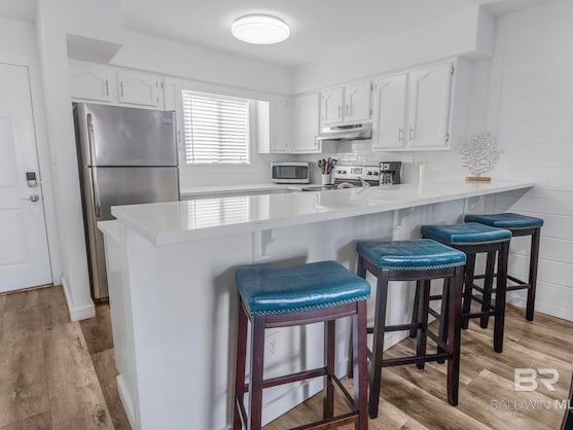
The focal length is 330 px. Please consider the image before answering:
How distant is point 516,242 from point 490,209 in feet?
1.15

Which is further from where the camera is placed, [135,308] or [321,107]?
[321,107]

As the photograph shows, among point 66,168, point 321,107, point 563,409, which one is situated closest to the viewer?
point 563,409

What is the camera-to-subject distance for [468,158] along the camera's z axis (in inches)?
115

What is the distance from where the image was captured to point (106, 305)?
2860 mm

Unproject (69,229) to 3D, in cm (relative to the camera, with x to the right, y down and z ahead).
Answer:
(-167, 11, 252)

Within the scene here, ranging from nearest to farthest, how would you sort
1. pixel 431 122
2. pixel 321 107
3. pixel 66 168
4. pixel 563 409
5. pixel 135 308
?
1. pixel 135 308
2. pixel 563 409
3. pixel 66 168
4. pixel 431 122
5. pixel 321 107

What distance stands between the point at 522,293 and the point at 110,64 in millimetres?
4363

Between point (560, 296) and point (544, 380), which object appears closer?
point (544, 380)

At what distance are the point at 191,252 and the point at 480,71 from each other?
3098 millimetres

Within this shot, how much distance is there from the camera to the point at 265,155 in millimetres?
4689

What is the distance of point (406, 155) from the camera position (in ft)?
11.9

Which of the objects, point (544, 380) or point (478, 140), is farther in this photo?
point (478, 140)

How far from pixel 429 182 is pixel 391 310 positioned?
128cm

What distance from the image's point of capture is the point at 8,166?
302cm

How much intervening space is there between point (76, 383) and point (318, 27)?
11.0 ft

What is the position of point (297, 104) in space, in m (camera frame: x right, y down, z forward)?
(0.16, -1.53, 4.54)

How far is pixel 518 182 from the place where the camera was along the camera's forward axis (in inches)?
105

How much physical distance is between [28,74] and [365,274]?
11.4 feet

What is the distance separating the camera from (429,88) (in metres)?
3.08

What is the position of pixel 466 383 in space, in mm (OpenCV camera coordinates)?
(1019, 951, 1840)

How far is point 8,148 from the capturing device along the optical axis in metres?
3.00

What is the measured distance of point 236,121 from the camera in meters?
4.42
